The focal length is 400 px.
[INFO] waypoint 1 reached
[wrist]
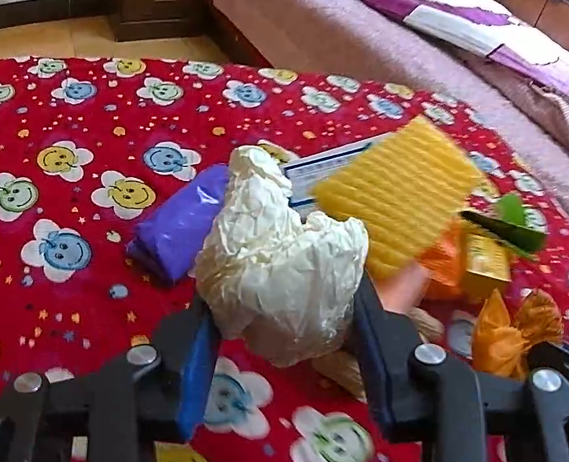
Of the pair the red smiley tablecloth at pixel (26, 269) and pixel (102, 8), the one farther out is pixel (102, 8).
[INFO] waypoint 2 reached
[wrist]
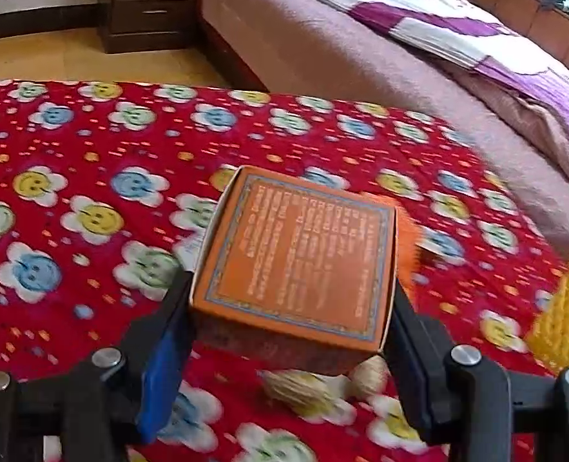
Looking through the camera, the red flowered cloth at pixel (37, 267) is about twenty centimetres away.
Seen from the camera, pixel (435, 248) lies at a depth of thirty centimetres.
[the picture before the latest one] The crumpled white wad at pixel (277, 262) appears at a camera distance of ten centimetres.
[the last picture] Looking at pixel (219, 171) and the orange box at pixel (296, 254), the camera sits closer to the orange box at pixel (296, 254).
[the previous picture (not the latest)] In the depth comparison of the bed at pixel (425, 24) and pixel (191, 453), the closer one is pixel (191, 453).
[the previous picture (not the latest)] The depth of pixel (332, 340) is ten centimetres.
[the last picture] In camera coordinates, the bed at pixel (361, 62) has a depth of ninety-one centimetres.
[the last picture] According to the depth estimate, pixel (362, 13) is one hundred nine centimetres from the camera.
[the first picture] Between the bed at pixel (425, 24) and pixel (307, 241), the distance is one hundred eleven centimetres.
